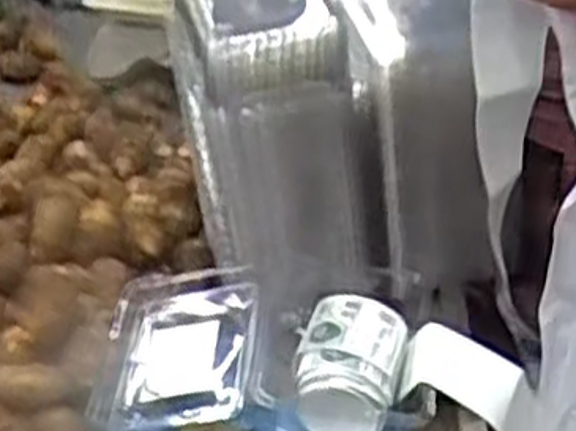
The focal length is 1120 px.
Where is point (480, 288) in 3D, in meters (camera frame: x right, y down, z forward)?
(0.183, 0.069, 1.065)

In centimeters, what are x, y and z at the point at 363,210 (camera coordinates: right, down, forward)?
(6.1, -0.4, 90.9)

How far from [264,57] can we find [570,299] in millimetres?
290

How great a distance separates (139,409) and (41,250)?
0.607 ft

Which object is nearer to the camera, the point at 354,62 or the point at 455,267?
the point at 354,62

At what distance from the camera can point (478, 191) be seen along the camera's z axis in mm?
957

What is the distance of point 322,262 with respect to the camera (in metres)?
0.905

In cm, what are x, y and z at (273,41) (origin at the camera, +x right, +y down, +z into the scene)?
(-1.0, -12.4, 81.4)

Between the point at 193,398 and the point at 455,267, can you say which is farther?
the point at 455,267

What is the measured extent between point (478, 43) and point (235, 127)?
7.39 inches

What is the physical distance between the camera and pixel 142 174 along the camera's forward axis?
112.9 cm

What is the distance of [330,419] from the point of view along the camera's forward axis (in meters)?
0.801

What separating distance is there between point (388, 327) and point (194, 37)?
0.269 metres

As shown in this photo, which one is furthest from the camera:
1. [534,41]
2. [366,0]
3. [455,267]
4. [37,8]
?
[37,8]

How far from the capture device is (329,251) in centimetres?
90.4

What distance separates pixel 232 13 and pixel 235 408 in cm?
30.0

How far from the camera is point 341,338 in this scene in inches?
32.13

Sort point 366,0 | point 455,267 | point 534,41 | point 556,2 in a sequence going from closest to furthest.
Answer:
point 556,2 → point 534,41 → point 366,0 → point 455,267

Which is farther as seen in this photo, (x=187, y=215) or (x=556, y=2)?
(x=187, y=215)

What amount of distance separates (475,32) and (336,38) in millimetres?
102

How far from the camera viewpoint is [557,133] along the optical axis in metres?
0.890

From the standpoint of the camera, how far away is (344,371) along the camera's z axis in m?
0.794

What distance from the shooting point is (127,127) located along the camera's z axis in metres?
1.261
